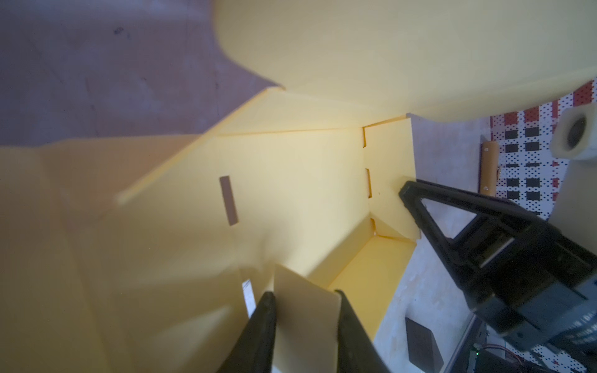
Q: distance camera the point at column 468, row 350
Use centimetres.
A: 37.6 cm
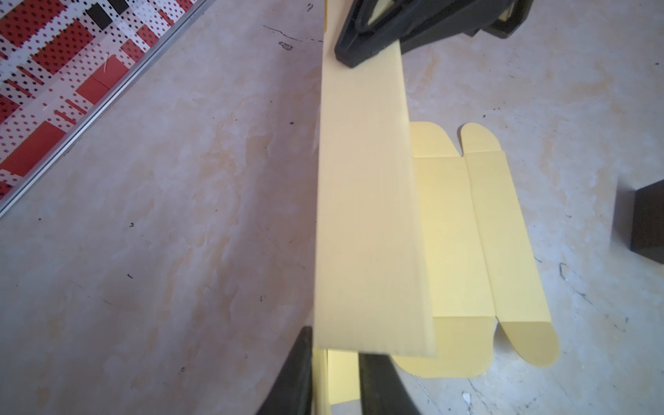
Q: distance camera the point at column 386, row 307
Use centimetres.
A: 7.7 cm
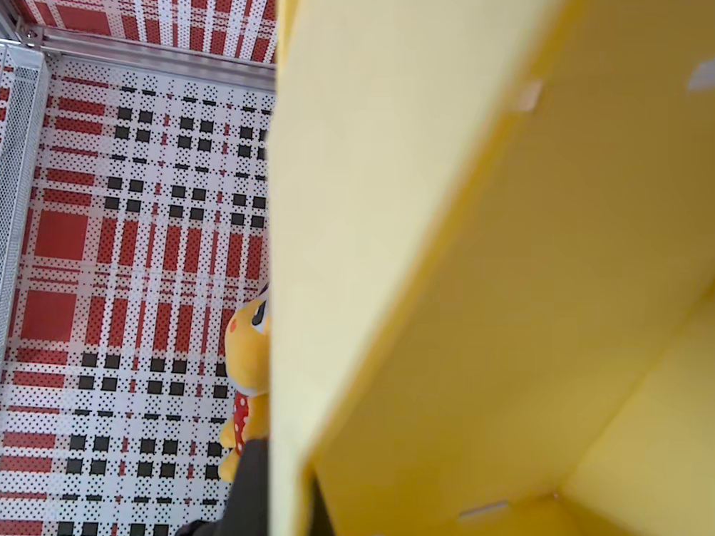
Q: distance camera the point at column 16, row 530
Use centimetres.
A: 65.1 cm
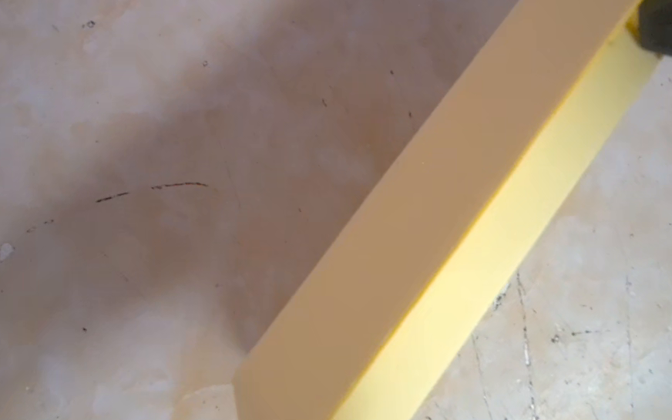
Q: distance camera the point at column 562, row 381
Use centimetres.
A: 24.4 cm
